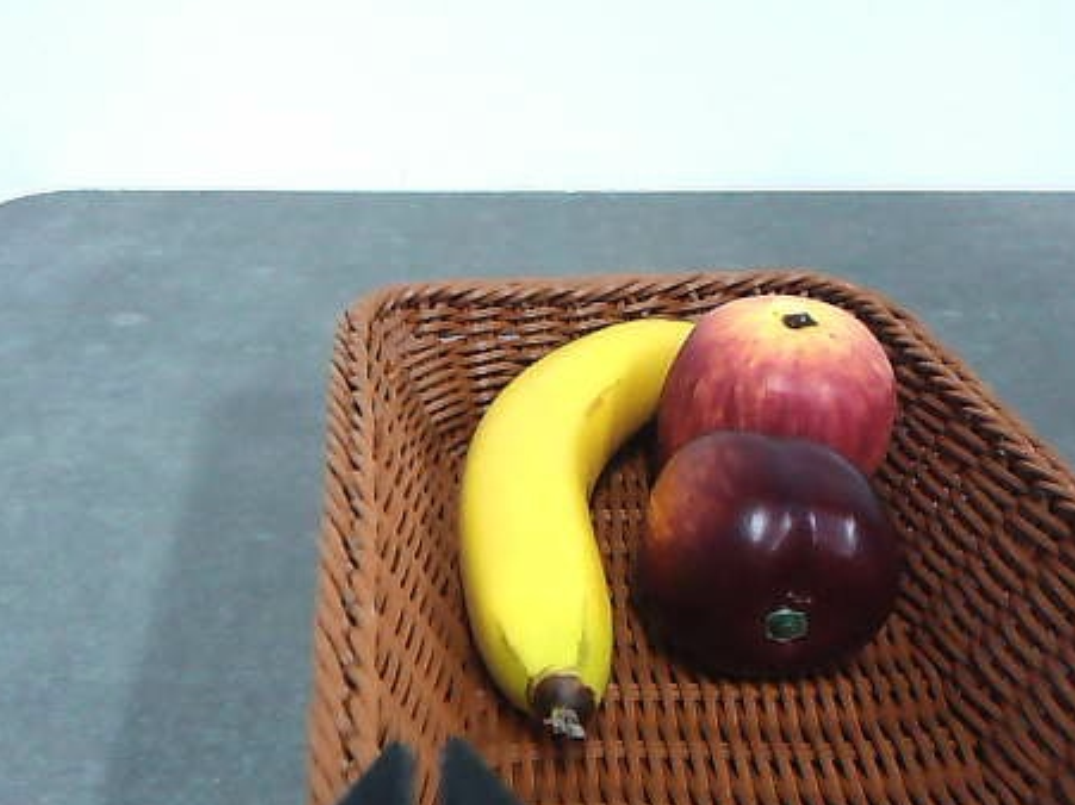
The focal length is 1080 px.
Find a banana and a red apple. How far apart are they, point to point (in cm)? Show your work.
Banana: pixel (544, 439), depth: about 32.2 cm
Red apple: pixel (783, 367), depth: about 31.4 cm
Offset across the image: about 7.1 cm
Depth offset = 32.2 - 31.4 = 0.8 cm
Distance = sqrt(offset across the image^2 + depth offset^2) = sqrt(7.1^2 + 0.8^2) = 7.1 cm
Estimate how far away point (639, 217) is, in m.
0.676
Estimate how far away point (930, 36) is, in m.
0.682
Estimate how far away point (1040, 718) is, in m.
0.259
